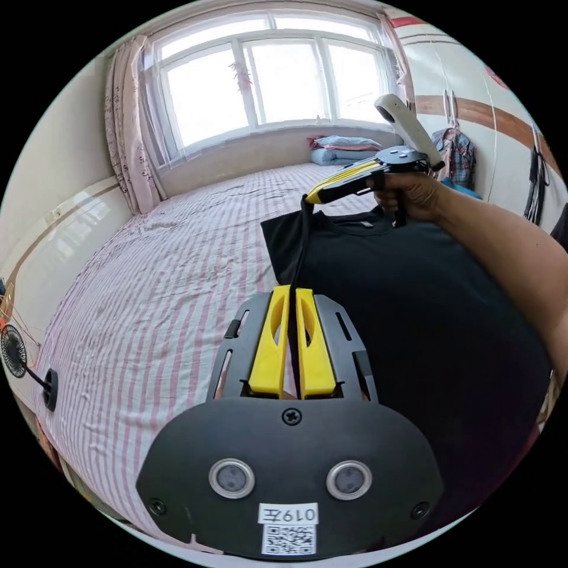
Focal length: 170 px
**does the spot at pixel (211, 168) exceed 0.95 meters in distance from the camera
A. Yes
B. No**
A.

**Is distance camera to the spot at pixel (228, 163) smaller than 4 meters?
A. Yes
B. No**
A.

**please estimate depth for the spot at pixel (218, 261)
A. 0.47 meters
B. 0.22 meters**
A.

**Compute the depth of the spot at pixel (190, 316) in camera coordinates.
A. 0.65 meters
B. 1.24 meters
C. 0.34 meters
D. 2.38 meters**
C.

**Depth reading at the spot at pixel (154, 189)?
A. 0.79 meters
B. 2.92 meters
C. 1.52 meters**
C.

